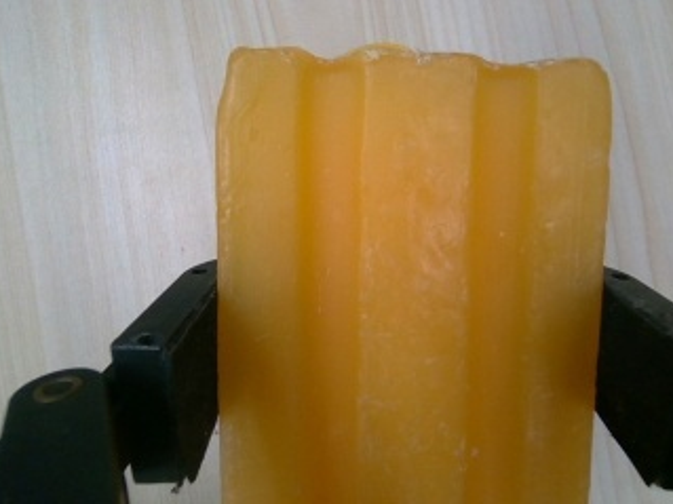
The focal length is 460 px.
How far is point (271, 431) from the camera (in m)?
0.078
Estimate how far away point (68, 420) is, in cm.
5.7
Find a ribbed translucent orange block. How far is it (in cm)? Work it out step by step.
Pixel: (414, 163)
Endpoints: (220, 275), (600, 275)
Apparent span = 600 − 220 = 380 px
Physical span ≈ 6.4 cm
Depth = focal length × physical span / apparent span = 460 × 6.4 / 380 = 7.7 cm
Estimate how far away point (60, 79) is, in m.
0.197
